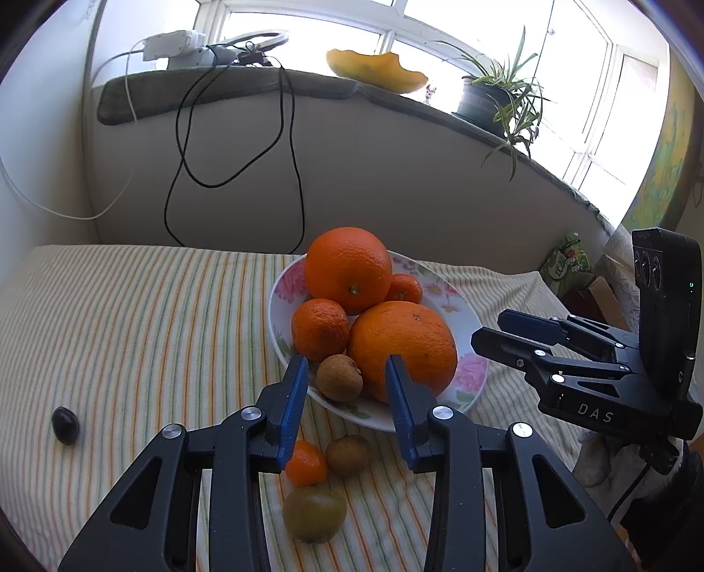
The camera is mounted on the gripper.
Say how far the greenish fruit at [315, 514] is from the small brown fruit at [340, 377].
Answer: ~0.072 m
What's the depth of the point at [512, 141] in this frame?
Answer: ~0.324 m
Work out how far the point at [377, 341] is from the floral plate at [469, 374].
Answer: ~0.091 m
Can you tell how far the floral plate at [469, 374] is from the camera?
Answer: ~0.183 m
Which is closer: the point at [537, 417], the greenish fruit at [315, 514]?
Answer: The greenish fruit at [315, 514]
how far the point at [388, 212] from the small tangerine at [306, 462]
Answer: ~0.444 m
